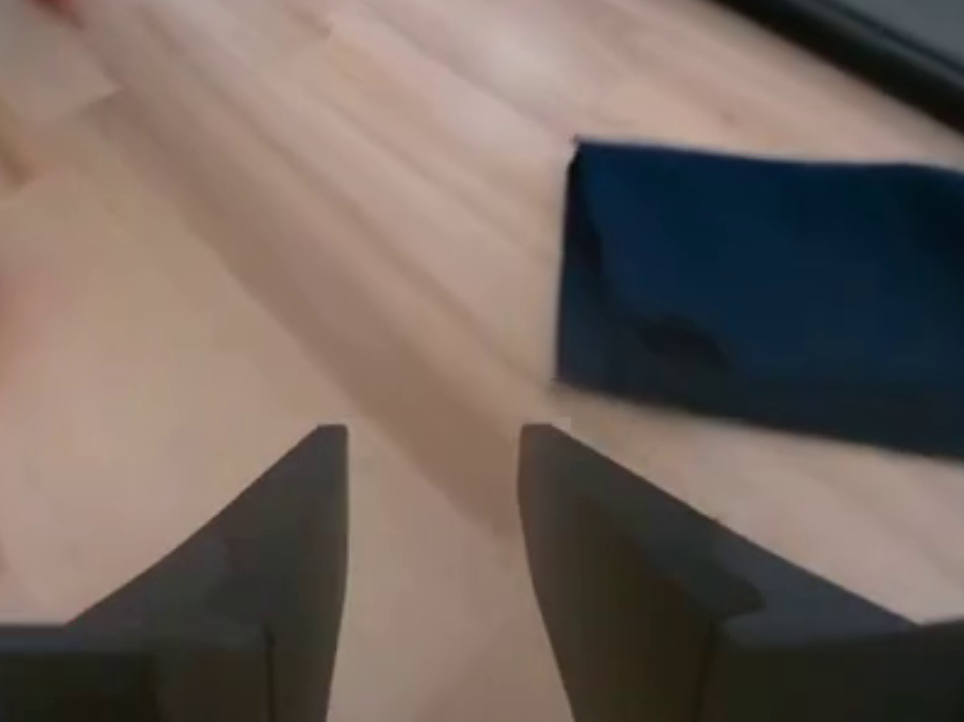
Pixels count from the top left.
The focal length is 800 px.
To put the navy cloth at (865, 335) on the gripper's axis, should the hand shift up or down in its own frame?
down
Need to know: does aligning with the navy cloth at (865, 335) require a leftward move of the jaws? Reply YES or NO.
NO
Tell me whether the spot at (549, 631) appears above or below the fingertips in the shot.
below
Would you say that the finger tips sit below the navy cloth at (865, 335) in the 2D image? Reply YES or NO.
YES
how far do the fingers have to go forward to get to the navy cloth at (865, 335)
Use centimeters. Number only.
14.6
